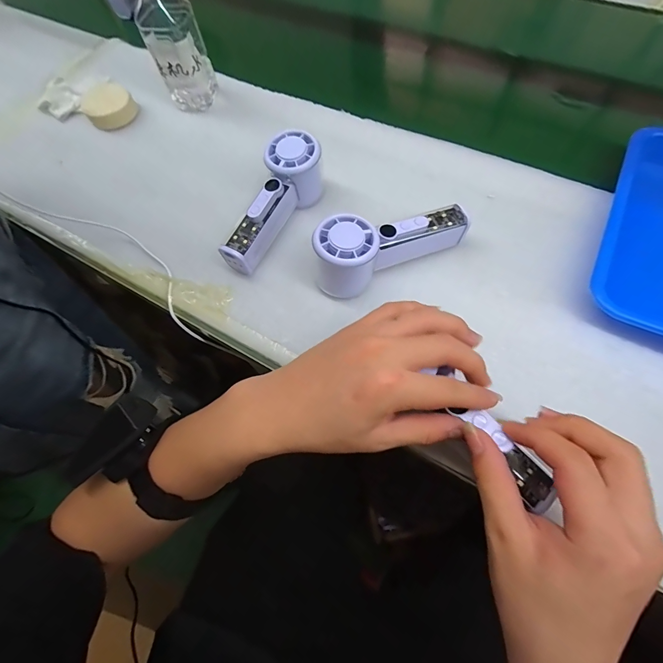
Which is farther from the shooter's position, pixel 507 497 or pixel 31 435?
pixel 31 435

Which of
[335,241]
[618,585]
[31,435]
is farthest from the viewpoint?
[31,435]

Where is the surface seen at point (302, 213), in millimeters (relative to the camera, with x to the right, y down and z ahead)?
(-31, -129, 375)

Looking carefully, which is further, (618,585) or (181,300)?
(181,300)

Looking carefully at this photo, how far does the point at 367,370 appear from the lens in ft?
0.68

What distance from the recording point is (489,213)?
37.5 centimetres

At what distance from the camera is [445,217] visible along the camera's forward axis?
13.18 inches

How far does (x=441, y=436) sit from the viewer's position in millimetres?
228

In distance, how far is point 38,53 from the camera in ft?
2.55

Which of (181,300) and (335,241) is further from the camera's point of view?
(181,300)

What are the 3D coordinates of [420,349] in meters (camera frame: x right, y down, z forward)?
(0.057, 0.012, 0.222)

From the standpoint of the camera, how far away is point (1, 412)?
1.130 feet

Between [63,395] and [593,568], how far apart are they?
0.49 meters

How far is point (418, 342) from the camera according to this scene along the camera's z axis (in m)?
0.22

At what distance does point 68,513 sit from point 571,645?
0.34m

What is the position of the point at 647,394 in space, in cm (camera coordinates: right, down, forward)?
(26.6, 5.3, 29.0)

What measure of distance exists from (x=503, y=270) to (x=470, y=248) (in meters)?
0.04

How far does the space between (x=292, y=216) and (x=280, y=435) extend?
9.71 inches

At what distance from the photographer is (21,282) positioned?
1.266 ft

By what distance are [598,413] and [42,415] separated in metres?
0.54

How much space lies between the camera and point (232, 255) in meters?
0.33

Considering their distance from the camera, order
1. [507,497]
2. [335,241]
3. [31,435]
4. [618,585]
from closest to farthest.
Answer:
[618,585] → [507,497] → [335,241] → [31,435]

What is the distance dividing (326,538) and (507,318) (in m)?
0.34
